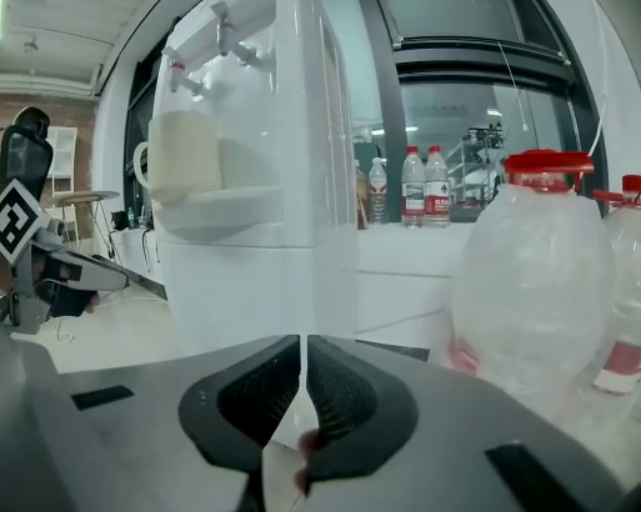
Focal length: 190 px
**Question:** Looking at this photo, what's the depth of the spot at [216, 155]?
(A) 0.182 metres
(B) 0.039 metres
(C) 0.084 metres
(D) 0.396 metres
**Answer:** (A) 0.182 metres

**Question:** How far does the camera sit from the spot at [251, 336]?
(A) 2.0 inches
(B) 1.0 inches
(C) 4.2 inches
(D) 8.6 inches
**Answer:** (D) 8.6 inches

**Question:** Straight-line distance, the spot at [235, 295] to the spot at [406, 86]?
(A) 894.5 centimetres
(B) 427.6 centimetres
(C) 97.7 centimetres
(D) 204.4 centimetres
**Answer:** (C) 97.7 centimetres

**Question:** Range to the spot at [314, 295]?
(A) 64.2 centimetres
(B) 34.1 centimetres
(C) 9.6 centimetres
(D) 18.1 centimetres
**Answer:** (D) 18.1 centimetres

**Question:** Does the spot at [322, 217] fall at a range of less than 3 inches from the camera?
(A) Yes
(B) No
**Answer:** (B) No

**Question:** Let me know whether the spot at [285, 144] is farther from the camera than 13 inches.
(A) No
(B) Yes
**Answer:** (A) No

